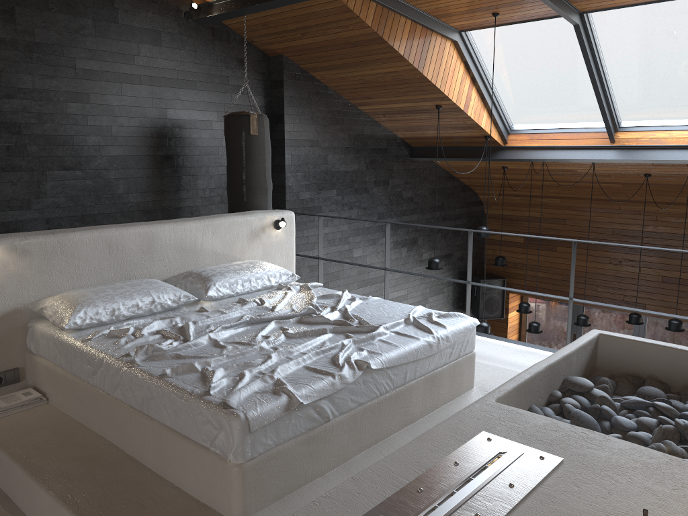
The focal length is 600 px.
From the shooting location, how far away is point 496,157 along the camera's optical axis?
7.58 metres

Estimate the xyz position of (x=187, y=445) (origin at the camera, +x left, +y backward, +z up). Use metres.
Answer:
(0.63, -2.42, -0.77)

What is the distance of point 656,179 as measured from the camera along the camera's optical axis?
288 inches

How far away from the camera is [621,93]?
630cm

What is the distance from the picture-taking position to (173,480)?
2.52m

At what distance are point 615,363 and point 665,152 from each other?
391cm

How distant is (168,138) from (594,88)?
14.2 ft

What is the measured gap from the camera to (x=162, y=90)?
18.4ft

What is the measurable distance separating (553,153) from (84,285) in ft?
18.1

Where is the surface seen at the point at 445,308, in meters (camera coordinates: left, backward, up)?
(-1.64, -9.59, -0.83)

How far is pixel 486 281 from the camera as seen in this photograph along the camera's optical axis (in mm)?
9674

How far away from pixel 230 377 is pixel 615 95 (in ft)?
18.2

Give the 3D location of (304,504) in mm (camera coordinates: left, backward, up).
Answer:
(157, -2377, -990)

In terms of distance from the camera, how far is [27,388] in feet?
11.6

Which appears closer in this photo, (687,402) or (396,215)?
(687,402)

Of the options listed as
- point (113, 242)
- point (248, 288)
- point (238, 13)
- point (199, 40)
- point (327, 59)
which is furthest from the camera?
point (327, 59)

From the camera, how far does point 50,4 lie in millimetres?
4762

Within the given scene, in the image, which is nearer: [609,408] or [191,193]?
[609,408]

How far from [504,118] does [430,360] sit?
16.4 feet

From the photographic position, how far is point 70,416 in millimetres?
3175

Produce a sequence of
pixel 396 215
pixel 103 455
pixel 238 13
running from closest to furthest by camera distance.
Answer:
pixel 103 455, pixel 238 13, pixel 396 215

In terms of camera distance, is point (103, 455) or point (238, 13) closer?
point (103, 455)

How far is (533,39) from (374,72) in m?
1.68
